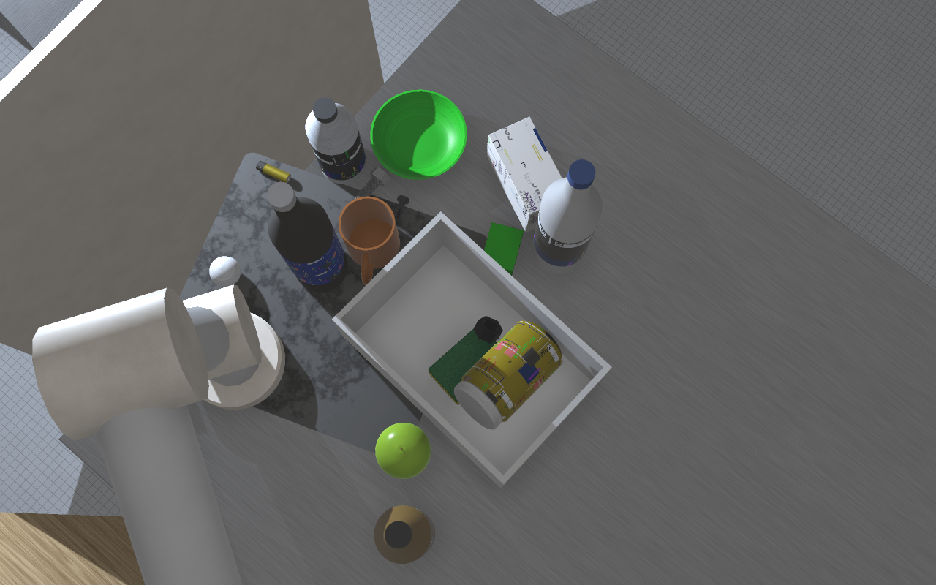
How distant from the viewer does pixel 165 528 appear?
31.47 inches

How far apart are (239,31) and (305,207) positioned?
0.637 metres

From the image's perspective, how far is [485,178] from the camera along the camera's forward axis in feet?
4.557

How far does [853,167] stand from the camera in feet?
7.558

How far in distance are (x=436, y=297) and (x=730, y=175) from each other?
0.463 metres

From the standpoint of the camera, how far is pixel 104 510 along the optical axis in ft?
6.943

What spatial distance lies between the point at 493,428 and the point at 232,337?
1.135ft

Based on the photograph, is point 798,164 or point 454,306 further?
point 798,164

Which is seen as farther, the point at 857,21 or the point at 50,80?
the point at 857,21

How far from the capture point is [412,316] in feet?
4.384

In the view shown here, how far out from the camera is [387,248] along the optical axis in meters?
1.298

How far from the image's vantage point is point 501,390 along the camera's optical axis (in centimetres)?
119.4

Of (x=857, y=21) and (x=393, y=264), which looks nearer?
(x=393, y=264)

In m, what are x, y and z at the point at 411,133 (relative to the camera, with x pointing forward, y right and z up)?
(1.402, -0.083, 0.234)

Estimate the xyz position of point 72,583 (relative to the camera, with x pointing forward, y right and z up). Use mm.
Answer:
(1294, -537, -395)

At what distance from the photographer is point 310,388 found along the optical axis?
131.6 centimetres

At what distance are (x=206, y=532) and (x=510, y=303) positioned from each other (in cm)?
61.3
